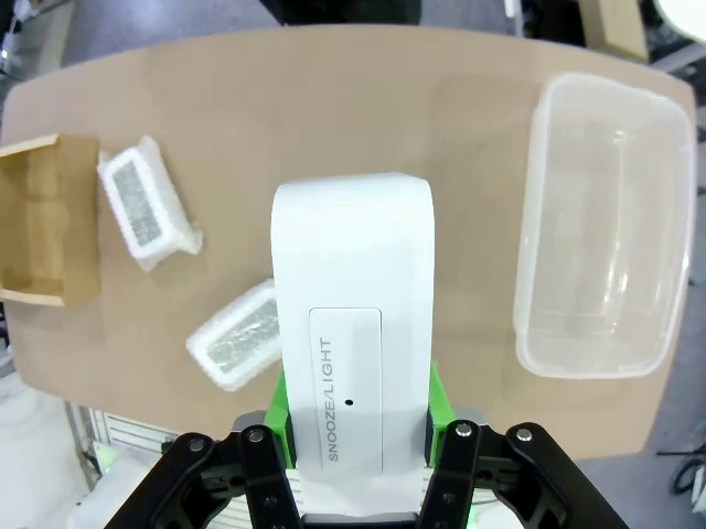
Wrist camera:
Q1. What is the direct line distance between the surface at [186, 330] and the surface at [628, 358], in inches? Answer in a sentence.
A1. The surface at [186, 330] and the surface at [628, 358] are 23.4 inches apart.

Q2. The surface at [584, 398] is how far from the camera, in inches? Answer in a sentence.
A2. In camera coordinates, the surface at [584, 398] has a depth of 19.7 inches.

Q3. Estimate how far from the lens the surface at [639, 323] is. Answer in inches. Answer in a sentence.
A3. The distance between the lens and the surface at [639, 323] is 16.9 inches.

Q4. How far is the surface at [54, 284] from me, looking through this camera, in inches? Answer in a sentence.
A4. The surface at [54, 284] lies at roughly 21.1 inches from the camera.

Q5. Taking 12 inches as the threshold, is the surface at [282, 168] beyond it from the camera? (Y/N)
A5. Y

Q6. Is the surface at [238, 87] in excess of 31 inches from the lens? (Y/N)
A6. N

Q7. Which is closer to where the photo was taken from, the surface at [628, 358] or the surface at [186, 330]? Answer in a sentence.
A7. Of the surface at [628, 358] and the surface at [186, 330], nearest the camera position is the surface at [628, 358].

